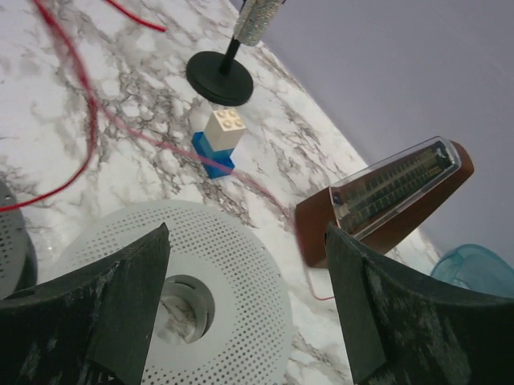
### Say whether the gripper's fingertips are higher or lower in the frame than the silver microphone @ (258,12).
Lower.

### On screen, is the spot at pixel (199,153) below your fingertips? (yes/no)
No.

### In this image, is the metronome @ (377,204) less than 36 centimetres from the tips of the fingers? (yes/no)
Yes.

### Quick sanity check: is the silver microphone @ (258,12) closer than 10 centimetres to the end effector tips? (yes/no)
No.

